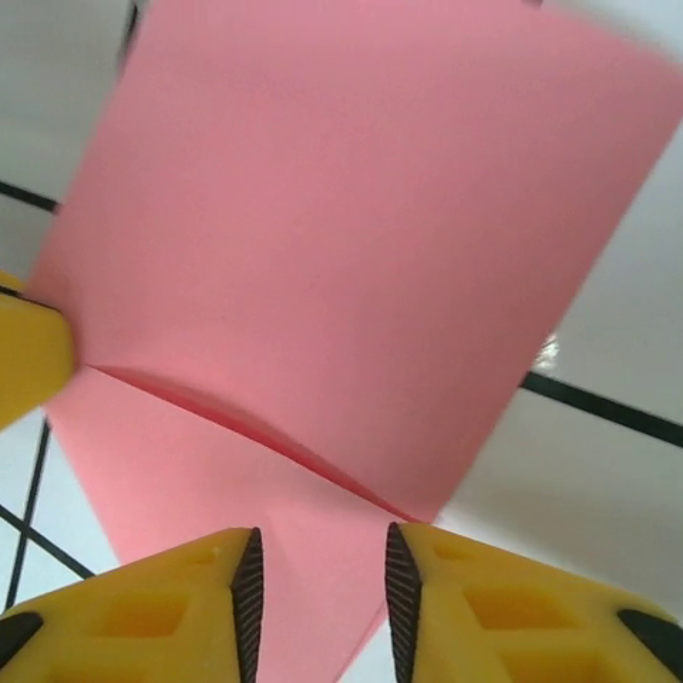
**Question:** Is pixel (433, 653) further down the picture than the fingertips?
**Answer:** Yes.

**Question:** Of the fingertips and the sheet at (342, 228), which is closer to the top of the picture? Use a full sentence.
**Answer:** The sheet at (342, 228) is closer to the top edge than the fingertips.

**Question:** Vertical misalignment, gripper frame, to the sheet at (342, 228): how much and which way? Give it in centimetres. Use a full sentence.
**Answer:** Measured in the wrist cam image, the sheet at (342, 228)'s vertical distance from the end effector's aim line is 4.1 centimeters up.

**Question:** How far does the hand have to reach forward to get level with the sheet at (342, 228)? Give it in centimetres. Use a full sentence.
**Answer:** The approach-axis offset between the TCP and the sheet at (342, 228) is 5.5 centimeters.

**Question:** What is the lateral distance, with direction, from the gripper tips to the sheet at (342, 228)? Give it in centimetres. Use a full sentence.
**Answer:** The lateral offset of the sheet at (342, 228) from the gripper fingertips is 0.4 centimeters right.

